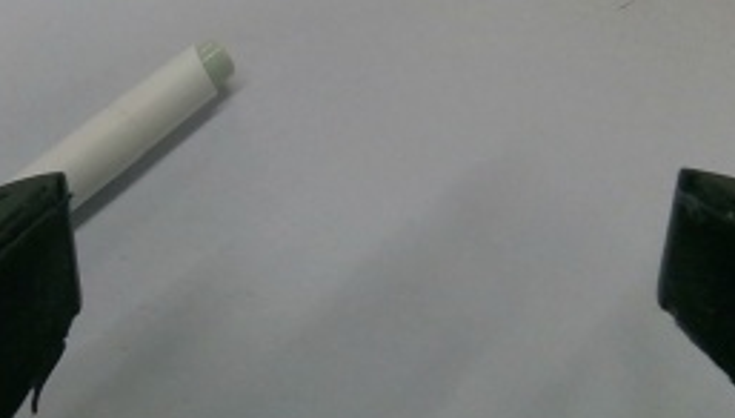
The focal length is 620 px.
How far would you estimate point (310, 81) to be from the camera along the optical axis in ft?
0.49

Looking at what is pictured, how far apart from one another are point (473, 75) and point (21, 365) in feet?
0.40

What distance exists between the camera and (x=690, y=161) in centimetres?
15.5

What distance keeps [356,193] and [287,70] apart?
3.7cm

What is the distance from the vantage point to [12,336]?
2.75 inches

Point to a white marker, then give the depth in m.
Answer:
(138, 107), 0.128 m

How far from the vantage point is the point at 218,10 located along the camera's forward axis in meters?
0.16

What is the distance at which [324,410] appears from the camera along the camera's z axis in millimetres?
117

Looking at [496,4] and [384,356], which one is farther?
[496,4]

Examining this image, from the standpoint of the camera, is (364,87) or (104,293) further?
(364,87)

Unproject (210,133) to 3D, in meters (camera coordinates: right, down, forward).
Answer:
(-0.036, -0.017, 0.139)

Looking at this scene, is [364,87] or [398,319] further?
[364,87]

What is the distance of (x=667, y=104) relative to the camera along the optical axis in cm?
16.2

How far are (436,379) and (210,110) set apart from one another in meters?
0.08

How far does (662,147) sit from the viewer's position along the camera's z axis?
0.15 m

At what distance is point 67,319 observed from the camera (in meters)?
0.08

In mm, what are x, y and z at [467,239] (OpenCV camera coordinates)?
(21, 6, 137)
